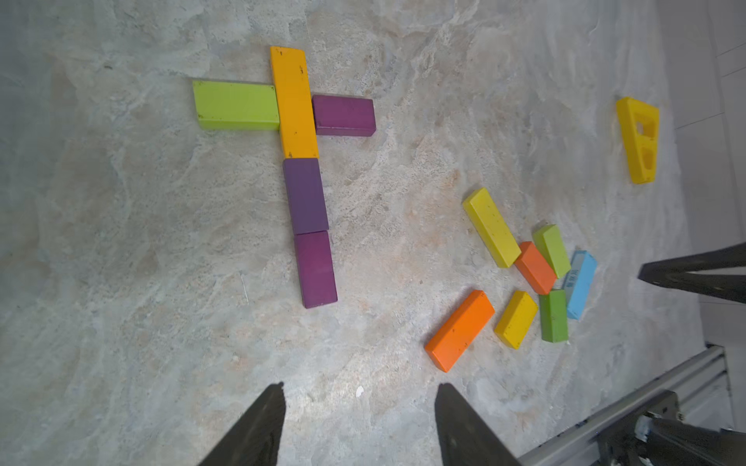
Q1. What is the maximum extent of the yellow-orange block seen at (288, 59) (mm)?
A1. Around 88 mm, longest side.

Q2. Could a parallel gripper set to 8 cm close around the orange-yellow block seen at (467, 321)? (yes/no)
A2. Yes

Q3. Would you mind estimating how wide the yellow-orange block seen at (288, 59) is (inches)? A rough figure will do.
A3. It's about 1 in across.

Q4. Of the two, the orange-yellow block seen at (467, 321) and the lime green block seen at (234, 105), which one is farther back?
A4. It would be the orange-yellow block.

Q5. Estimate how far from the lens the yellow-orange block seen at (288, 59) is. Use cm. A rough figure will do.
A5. Approximately 22 cm.

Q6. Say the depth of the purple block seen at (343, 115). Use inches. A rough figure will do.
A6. It's 9 in away.

